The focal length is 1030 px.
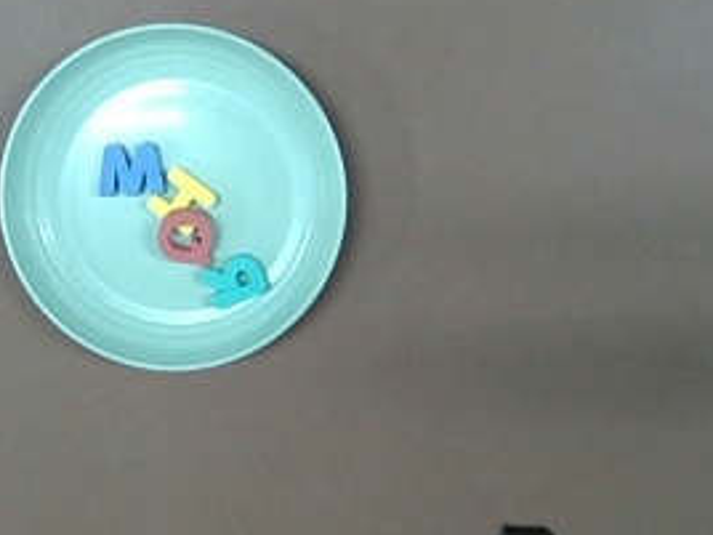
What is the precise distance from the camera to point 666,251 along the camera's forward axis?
629mm

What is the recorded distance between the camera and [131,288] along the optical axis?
0.607 metres

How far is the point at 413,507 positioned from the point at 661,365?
0.171 metres

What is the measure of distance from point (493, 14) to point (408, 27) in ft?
0.164

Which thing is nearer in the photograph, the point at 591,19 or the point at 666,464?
the point at 591,19

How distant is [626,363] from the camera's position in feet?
2.094

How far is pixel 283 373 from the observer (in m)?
0.628

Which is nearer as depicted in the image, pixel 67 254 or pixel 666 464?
pixel 67 254

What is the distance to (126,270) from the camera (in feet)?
1.987

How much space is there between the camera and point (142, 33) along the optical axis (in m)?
0.569

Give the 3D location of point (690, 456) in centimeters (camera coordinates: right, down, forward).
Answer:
(19.9, 11.2, 64.9)

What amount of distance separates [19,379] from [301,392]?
0.563 feet

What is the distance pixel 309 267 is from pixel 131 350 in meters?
0.115

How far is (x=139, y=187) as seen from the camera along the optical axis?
594mm

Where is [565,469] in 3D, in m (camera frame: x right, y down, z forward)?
(0.124, 0.121, 0.646)

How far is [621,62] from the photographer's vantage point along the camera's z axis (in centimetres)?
61.0

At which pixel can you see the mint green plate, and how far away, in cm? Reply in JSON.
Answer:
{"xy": [54, 259], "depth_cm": 59.6}
